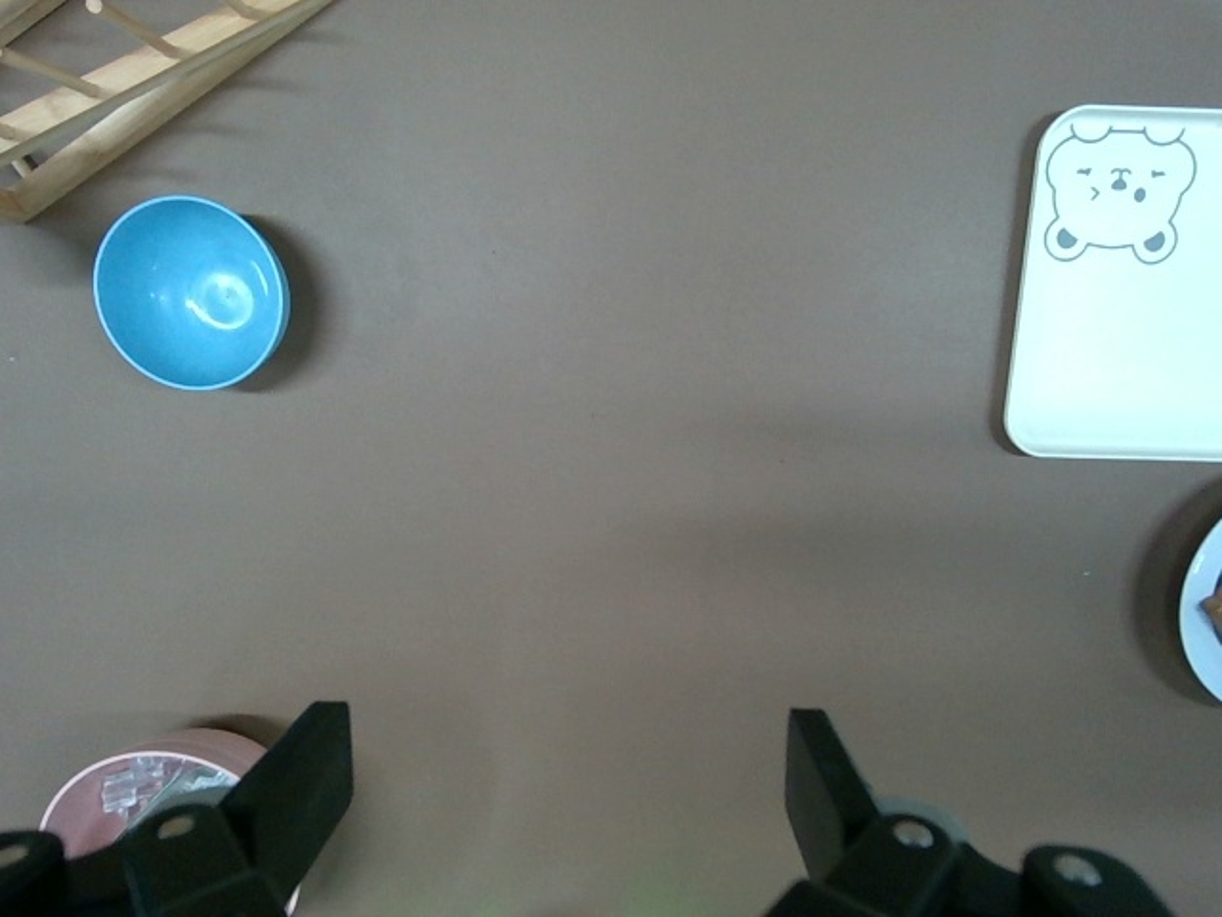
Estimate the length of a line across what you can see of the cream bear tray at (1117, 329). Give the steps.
Real size ≈ 26.9 cm
Edges: (1112, 457), (1120, 108)
Size in the image = √((1120 - 1112)² + (457 - 108)²) = 349 px
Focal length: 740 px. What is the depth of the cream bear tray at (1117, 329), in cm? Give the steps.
Depth = focal length × real size / size in the image = 740 × 26.9 / 349 = 57.0 cm
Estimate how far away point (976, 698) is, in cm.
64.2
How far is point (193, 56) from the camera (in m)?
0.506
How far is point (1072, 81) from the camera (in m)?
0.554
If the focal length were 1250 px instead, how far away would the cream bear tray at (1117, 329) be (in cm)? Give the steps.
Depth = focal length × real size / size in the image = 1250 × 26.9 / 349 = 96.3 cm
